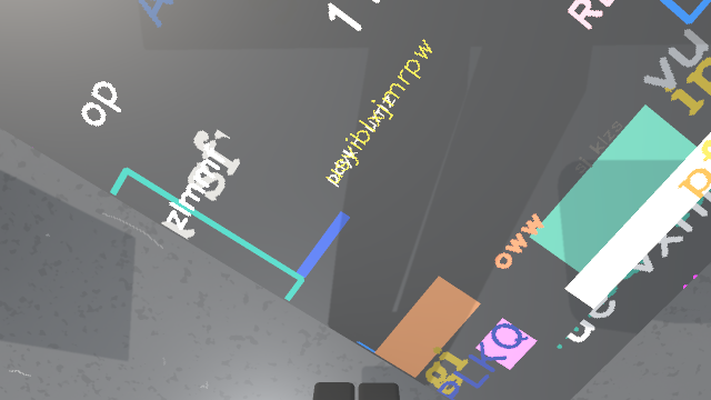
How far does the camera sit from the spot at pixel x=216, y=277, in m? approx. 0.127 meters
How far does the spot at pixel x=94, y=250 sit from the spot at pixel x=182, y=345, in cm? approx. 3.5 centimeters
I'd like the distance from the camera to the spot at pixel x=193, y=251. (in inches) approx. 4.9 inches
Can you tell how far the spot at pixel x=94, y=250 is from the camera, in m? approx. 0.124 meters
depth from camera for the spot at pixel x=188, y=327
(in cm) approx. 13.1 centimeters
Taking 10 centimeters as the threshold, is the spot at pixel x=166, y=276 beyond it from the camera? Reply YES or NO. YES
